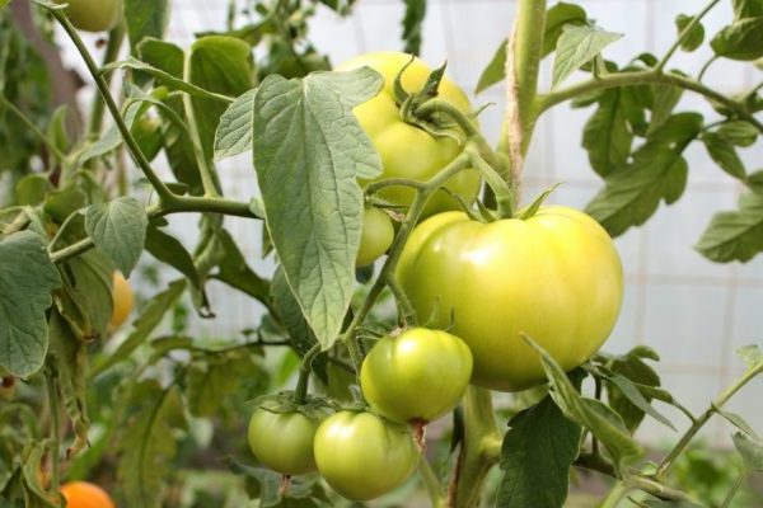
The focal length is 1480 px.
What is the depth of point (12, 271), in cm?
64.9
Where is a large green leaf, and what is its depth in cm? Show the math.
Position in the image: (316, 184)
Edge pixels: (310, 75), (323, 347)
Span in pixels = √((323 − 310)² + (347 − 75)²) = 272 px
Physical span ≈ 10.3 cm
Depth = focal length × physical span ÷ span in pixels = 1480 × 10.3 ÷ 272 = 56.0 cm
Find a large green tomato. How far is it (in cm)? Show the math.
Position in the image: (516, 290)
Edge pixels: (397, 272), (621, 302)
Span in pixels = √((621 − 397)² + (302 − 272)²) = 226 px
Physical span ≈ 9.4 cm
Depth = focal length × physical span ÷ span in pixels = 1480 × 9.4 ÷ 226 = 61.6 cm
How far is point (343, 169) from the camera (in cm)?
56.2
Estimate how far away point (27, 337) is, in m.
0.635
